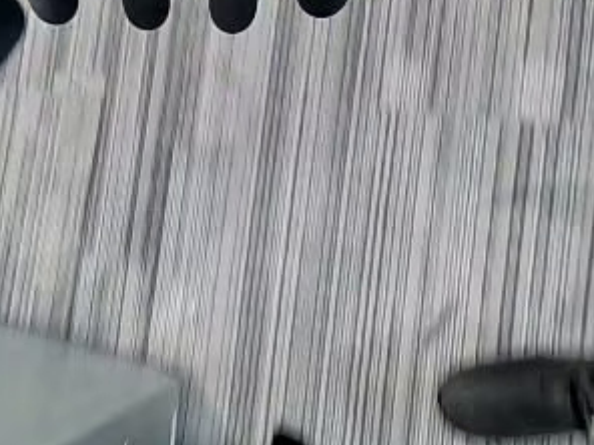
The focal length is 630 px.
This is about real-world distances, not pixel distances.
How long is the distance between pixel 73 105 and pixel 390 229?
0.369 m

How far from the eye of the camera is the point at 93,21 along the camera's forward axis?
0.665m

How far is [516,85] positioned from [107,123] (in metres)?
0.400

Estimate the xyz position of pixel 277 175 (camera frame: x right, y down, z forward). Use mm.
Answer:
(-19, -46, 614)

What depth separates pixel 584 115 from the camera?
1.791ft

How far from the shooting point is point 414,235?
0.583 metres

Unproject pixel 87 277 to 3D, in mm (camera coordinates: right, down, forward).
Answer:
(-231, 62, 681)

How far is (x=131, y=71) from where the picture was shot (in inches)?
25.71

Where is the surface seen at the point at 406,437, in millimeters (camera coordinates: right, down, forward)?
(89, 183, 592)

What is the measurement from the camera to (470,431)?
565 millimetres

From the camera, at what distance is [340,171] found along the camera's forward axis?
59.7 cm

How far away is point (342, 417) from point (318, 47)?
0.341 m

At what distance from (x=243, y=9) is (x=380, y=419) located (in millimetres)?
479

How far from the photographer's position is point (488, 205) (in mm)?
567

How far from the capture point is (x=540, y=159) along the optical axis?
55.6cm

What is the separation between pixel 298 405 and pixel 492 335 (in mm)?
183

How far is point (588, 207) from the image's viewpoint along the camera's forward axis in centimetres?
54.9

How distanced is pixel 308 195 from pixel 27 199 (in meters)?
0.336
